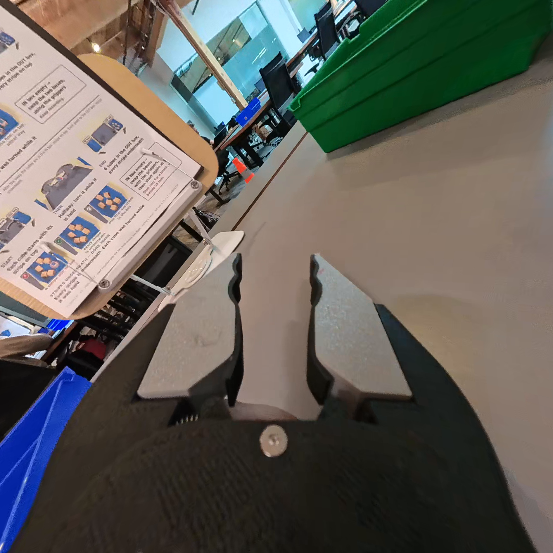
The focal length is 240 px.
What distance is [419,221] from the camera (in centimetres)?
20.0

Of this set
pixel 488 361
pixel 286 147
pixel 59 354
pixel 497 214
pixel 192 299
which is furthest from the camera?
pixel 59 354

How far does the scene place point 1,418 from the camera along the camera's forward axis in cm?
140.7

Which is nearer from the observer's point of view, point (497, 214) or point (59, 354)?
point (497, 214)

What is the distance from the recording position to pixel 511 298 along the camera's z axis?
5.02 inches

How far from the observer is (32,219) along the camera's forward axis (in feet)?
1.003

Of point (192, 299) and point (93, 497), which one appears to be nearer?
point (93, 497)

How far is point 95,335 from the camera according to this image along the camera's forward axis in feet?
12.209

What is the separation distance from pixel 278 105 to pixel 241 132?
1.692 feet

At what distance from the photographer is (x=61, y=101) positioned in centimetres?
31.9

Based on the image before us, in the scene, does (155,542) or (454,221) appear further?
(454,221)

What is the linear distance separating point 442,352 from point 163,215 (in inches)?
14.14

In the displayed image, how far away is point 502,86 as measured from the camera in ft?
0.770

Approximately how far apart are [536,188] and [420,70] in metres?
0.204

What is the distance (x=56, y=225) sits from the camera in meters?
0.314

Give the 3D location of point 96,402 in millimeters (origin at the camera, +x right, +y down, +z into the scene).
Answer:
(-46, 32, 60)

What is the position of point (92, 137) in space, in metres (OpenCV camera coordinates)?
(-0.257, -0.195, 0.330)

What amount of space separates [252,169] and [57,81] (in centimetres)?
476.9

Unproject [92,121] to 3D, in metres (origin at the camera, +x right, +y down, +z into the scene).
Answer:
(-0.258, -0.218, 0.330)

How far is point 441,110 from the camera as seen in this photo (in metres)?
0.279

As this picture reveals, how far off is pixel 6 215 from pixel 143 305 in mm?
3342

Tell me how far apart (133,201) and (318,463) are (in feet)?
1.300

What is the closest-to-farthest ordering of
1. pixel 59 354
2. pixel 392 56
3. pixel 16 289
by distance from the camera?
pixel 392 56 < pixel 16 289 < pixel 59 354
